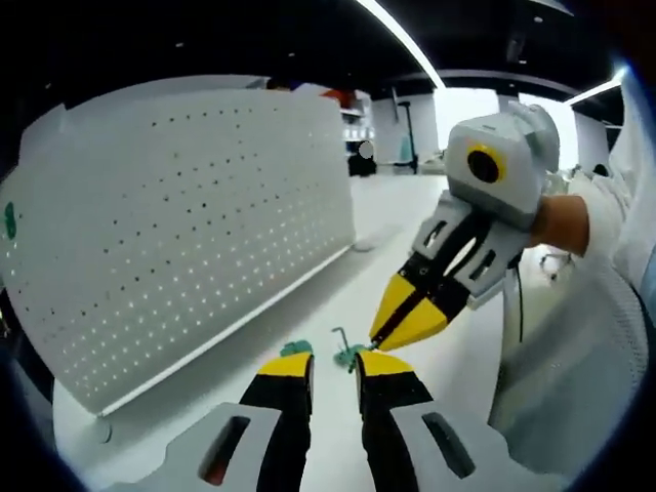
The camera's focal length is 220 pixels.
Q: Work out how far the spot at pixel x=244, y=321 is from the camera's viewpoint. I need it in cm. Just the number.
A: 33.7
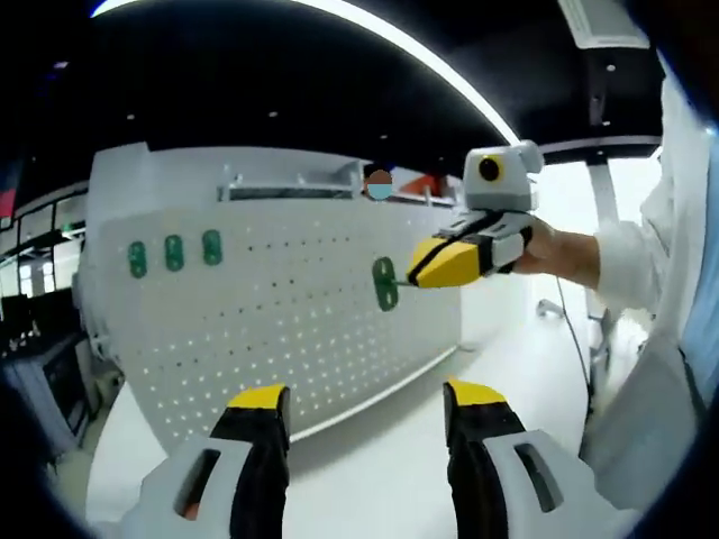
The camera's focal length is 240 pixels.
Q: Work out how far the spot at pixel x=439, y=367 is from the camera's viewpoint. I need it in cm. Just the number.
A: 50.6
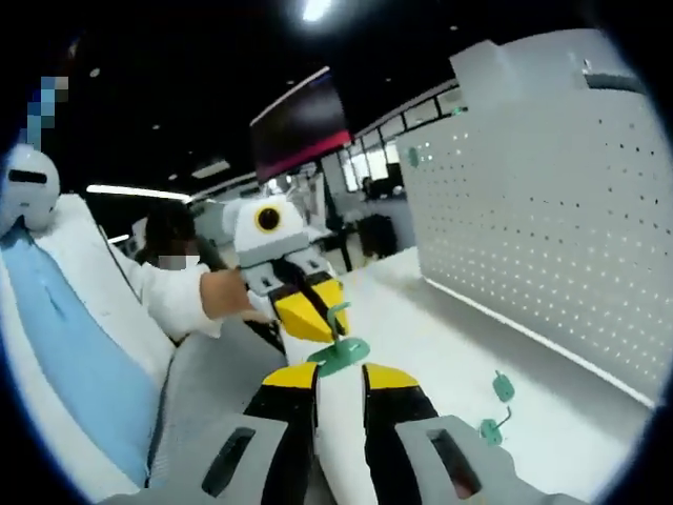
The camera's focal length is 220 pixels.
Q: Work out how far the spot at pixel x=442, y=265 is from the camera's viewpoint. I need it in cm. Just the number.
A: 46.8
